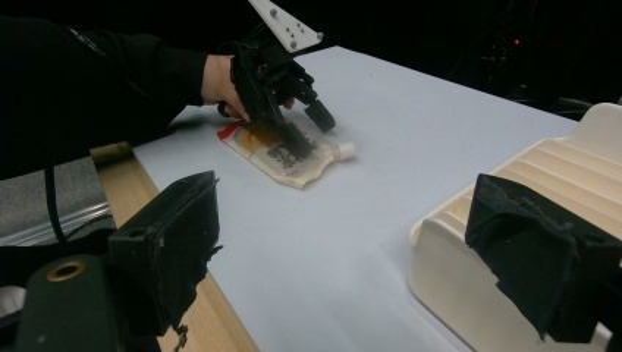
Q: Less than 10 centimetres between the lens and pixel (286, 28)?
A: nope
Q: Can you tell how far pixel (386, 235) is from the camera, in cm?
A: 28.2 centimetres, roughly.
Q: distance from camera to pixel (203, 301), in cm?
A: Depth: 23.6 centimetres.
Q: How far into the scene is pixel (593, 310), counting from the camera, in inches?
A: Estimated at 2.5 inches.
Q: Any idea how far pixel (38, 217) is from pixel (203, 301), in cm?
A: Roughly 135.2 centimetres.
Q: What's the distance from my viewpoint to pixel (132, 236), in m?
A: Roughly 0.062 metres from the viewpoint.
